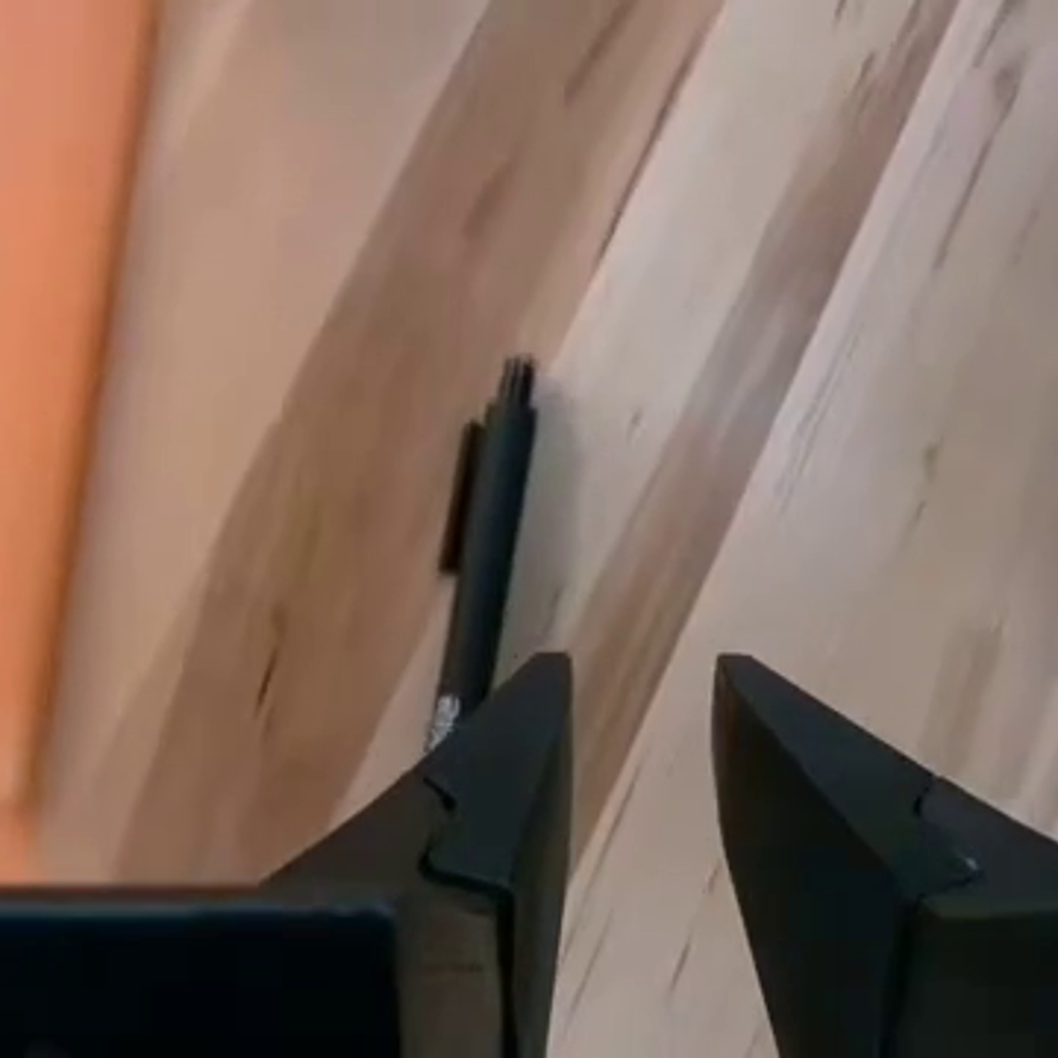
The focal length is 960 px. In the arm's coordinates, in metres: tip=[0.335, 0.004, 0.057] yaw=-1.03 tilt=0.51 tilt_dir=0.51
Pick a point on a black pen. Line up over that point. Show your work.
Black pen: pixel (495, 445)
Where the gripper would land: (619, 699)
Offset right in the image ≈ -0.023 m
Offset up in the image ≈ 0.047 m
Image right, in the arm's axes = (cos(yaw), sin(yaw)) = (cos(-1.03), sin(-1.03)) = (0.515, -0.857)
Image up, in the arm's axes = (-sin(yaw), cos(yaw)) = (0.857, 0.515)
Move = offset right × image right + offset up × image up = -0.023 × (0.515, -0.857) + 0.047 × (0.857, 0.515) = (0.028, 0.044) m
Goal = tip + move = (0.335, 0.004) + (0.028, 0.044) = (0.363, 0.048) m
Length of the move = √(0.028² + 0.044²) = 0.052 m
Lined up before the move (within 0.02 m)? 0.052 ≥ 0.02, so no
